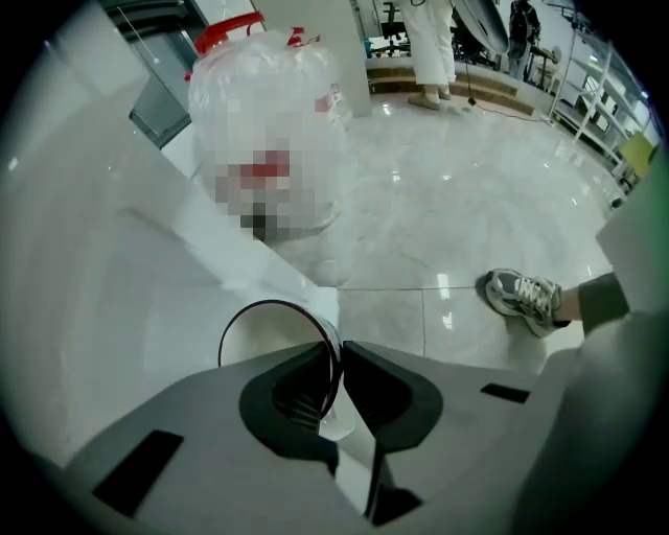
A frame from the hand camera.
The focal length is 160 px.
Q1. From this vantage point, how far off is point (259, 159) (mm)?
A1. I'd estimate 258 millimetres.

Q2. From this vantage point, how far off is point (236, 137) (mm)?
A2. I'd estimate 211 millimetres.

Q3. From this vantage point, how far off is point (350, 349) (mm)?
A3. I'd estimate 94 millimetres.

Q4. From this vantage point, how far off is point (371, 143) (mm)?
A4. I'd estimate 605 millimetres.

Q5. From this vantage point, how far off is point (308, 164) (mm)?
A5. I'd estimate 319 millimetres.

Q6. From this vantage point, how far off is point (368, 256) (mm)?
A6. I'd estimate 393 millimetres.

